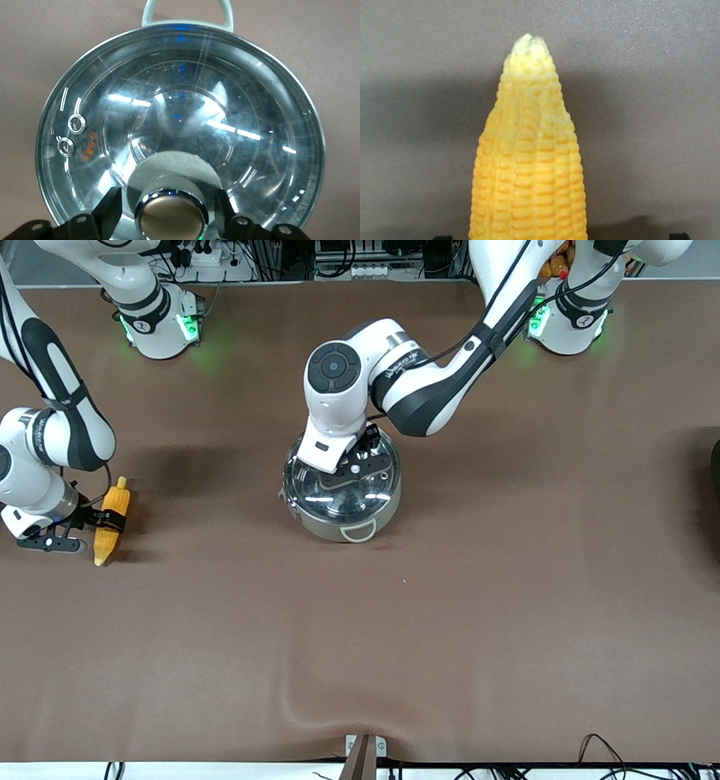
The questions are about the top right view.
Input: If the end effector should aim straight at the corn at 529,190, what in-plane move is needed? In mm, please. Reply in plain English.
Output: The in-plane displacement between the gripper axis and the corn at 529,190 amounts to 9 mm to the left and 36 mm up.
